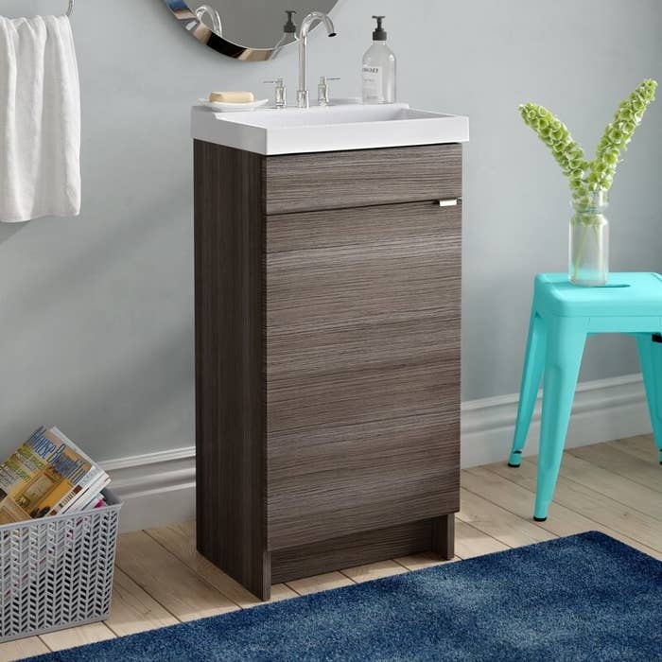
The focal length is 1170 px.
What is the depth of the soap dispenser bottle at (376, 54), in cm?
255.3
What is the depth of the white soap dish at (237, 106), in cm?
238.6
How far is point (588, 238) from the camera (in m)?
2.715
